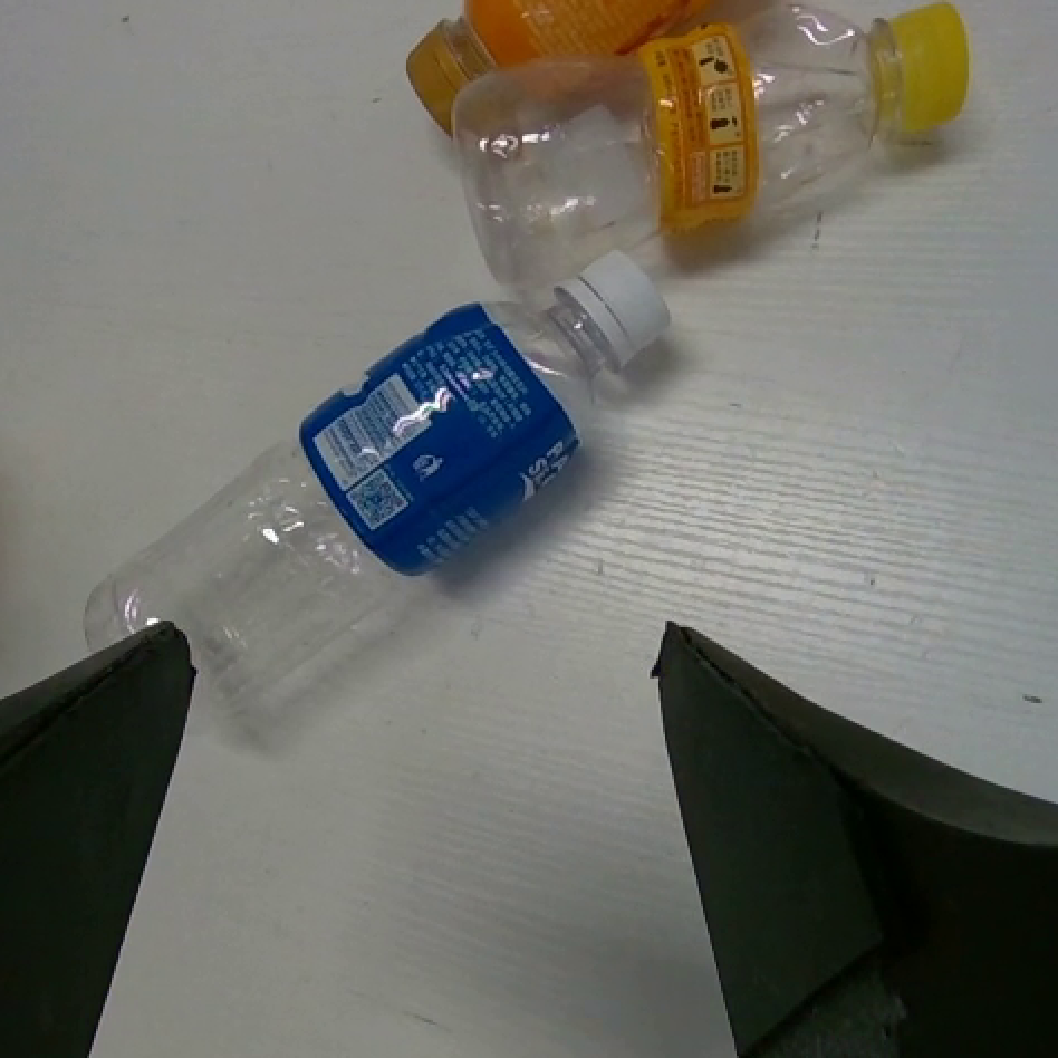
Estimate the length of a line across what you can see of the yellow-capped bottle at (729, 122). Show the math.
Actual span: about 14.4 cm
Opposite edges: (467, 192), (967, 59)
Span in the image = sqrt((967 - 467)^2 + (192 - 59)^2) = 517 px
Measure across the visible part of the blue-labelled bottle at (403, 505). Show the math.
Actual span: about 6.0 cm
Opposite edges: (323, 405), (447, 560)
Span in the image = sqrt((447 - 323)^2 + (560 - 405)^2) = 198 px
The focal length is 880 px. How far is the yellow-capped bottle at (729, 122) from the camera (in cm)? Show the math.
Depth = focal length * actual span / span in the image = 880 * 14.4 / 517 = 24.5 cm
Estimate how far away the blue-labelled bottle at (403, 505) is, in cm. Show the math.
Depth = focal length * actual span / span in the image = 880 * 6.0 / 198 = 26.7 cm
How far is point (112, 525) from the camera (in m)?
0.363
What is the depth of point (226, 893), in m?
0.319
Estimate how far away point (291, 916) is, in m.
0.308
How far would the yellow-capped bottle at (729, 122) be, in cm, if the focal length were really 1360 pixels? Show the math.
Depth = focal length * actual span / span in the image = 1360 * 14.4 / 517 = 37.9 cm
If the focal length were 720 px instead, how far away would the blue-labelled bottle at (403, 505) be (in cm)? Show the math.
Depth = focal length * actual span / span in the image = 720 * 6.0 / 198 = 21.8 cm
